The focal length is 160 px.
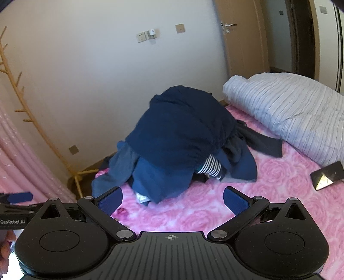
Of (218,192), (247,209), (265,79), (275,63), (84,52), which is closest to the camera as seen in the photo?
(247,209)

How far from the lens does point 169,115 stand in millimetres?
467

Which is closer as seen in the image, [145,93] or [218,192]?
[218,192]

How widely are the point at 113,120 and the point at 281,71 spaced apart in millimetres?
3273

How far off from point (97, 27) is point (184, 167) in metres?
1.234

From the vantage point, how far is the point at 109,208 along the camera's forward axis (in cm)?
10.1

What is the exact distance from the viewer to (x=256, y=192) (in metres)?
0.444

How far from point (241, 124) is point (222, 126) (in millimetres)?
231

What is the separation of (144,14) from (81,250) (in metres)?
1.471

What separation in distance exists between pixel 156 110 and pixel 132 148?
0.147m

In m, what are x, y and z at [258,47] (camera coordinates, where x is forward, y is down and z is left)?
(1.536, -1.341, -1.212)

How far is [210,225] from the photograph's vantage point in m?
0.403

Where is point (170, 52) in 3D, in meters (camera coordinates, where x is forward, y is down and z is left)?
(1.244, -0.863, -0.030)

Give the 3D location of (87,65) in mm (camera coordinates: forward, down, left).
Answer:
(1011, -649, 630)

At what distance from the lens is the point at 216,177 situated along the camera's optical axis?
47.8 centimetres

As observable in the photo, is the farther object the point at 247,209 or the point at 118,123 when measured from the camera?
the point at 118,123

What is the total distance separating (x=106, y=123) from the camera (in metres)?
1.342

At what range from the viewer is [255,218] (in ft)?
0.218

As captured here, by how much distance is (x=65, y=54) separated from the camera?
87.4 centimetres

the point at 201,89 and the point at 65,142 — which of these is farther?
the point at 201,89

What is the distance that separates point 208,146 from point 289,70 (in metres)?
3.426

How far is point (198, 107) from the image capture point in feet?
1.532

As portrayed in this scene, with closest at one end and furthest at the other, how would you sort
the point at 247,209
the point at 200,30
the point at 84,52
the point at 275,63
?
the point at 247,209, the point at 84,52, the point at 200,30, the point at 275,63
